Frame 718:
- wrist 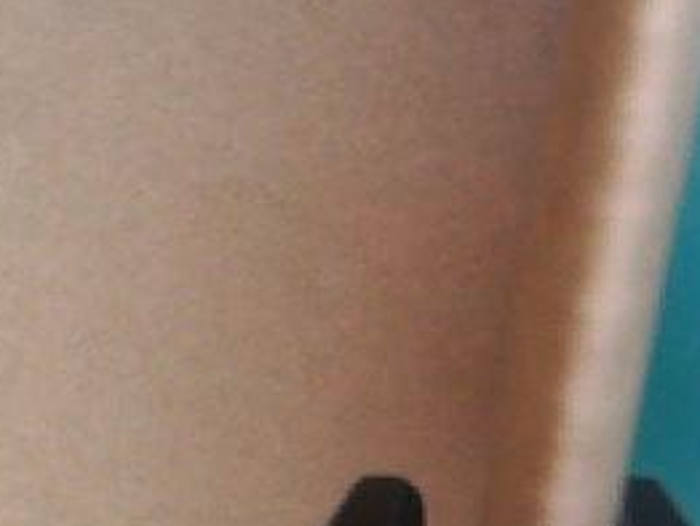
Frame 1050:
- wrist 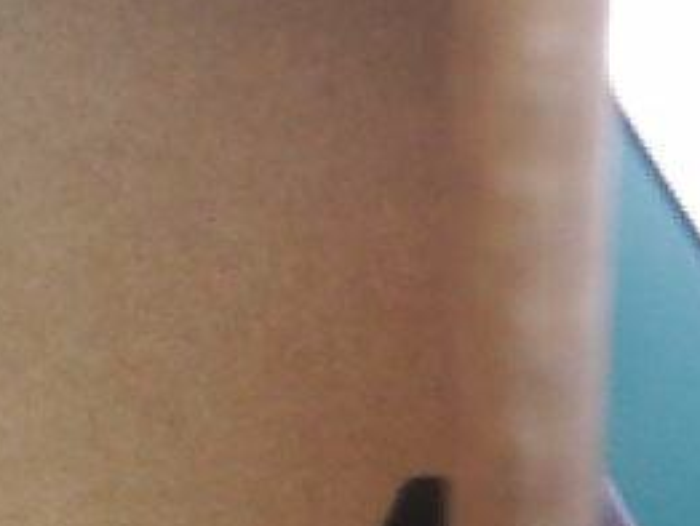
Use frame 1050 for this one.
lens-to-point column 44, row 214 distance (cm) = 15.7
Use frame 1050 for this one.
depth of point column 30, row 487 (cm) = 16.5
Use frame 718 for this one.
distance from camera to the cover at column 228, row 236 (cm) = 15.7
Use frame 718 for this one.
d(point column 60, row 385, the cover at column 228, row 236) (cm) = 2.9
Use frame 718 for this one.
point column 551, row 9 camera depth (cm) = 14.2
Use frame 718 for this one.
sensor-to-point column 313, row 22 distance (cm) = 14.9
